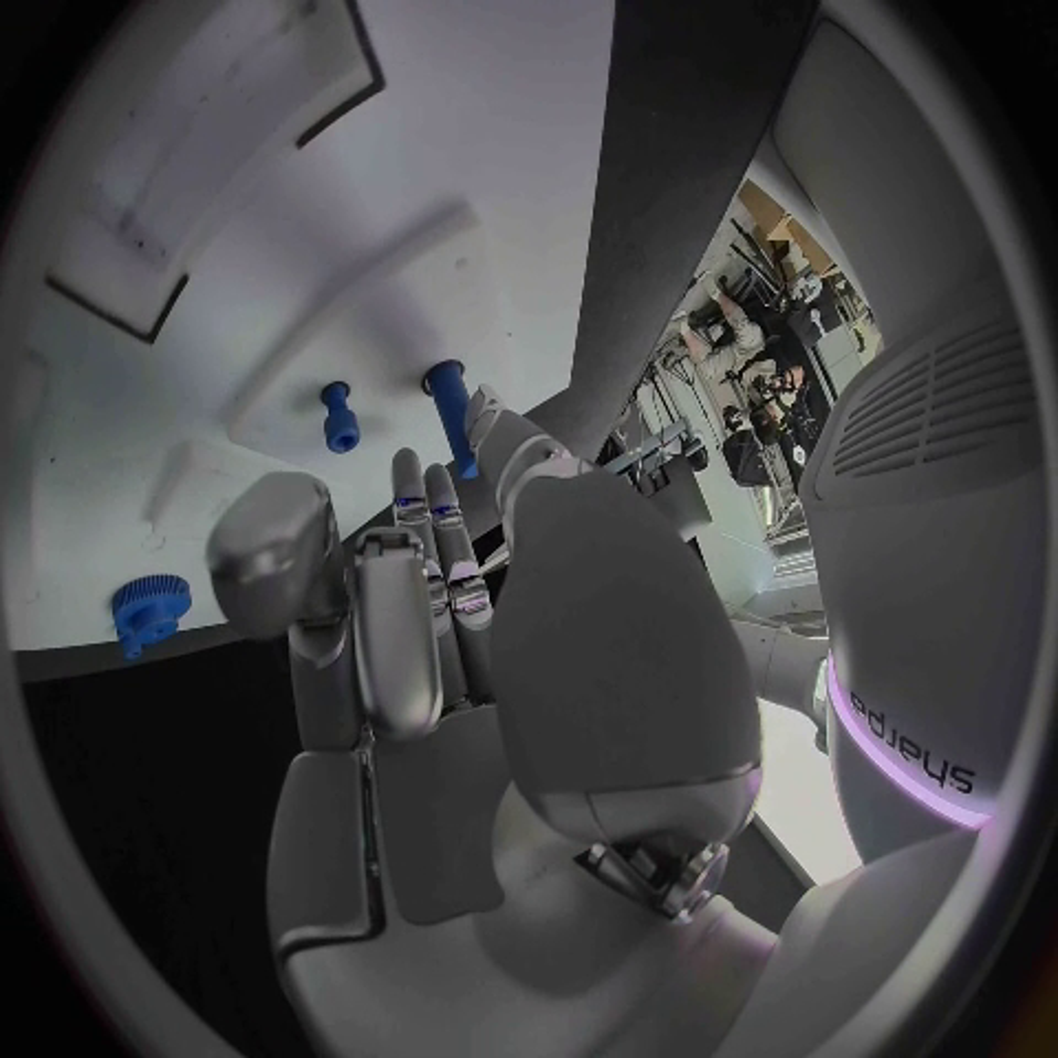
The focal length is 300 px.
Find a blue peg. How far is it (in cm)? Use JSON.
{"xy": [452, 406], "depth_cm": 11.7}
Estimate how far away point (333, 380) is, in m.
0.094
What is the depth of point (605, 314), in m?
0.169
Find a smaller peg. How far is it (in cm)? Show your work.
Location: (338, 415)
Edge pixels: (332, 384), (346, 451)
Size in pixels = √((346 − 332)² + (451 − 384)²) = 68 px
Actual size ≈ 2.2 cm
Depth = focal length × actual size / size in pixels = 300 × 2.2 / 68 = 9.7 cm
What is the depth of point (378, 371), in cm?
10.5
